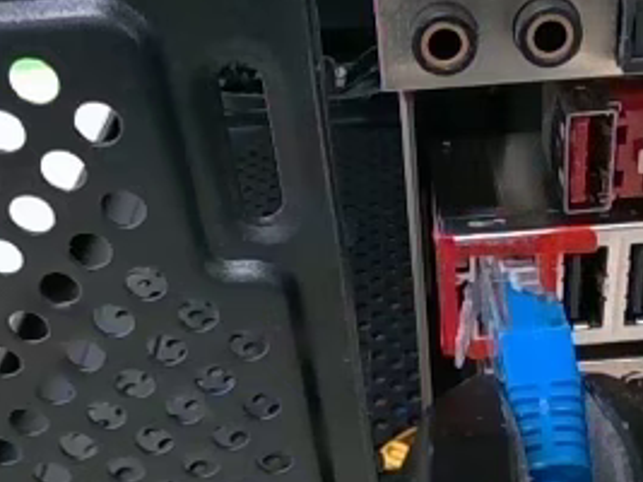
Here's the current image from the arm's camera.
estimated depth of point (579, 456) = 0.08 meters
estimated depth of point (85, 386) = 0.14 meters
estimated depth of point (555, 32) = 0.11 meters
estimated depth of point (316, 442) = 0.14 meters
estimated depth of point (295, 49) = 0.11 meters
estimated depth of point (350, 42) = 0.12 meters
